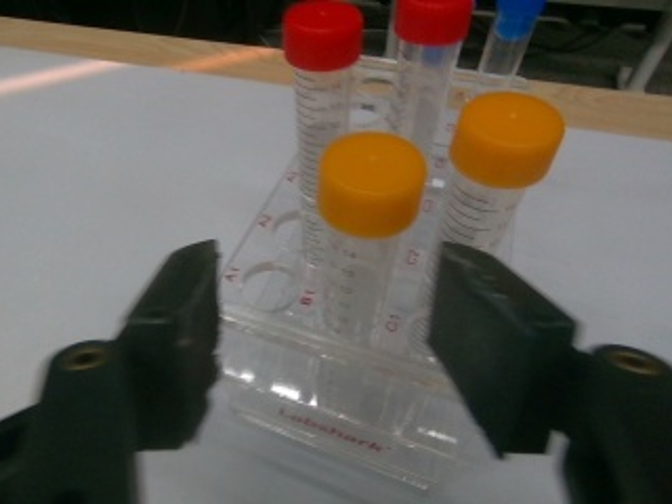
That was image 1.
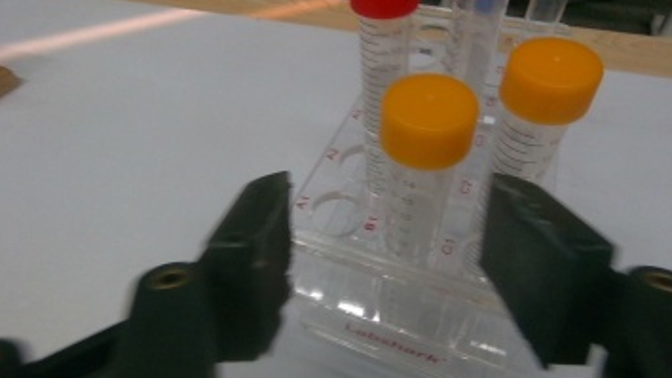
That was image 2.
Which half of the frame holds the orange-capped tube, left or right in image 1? Right.
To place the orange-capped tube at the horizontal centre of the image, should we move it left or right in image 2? Left.
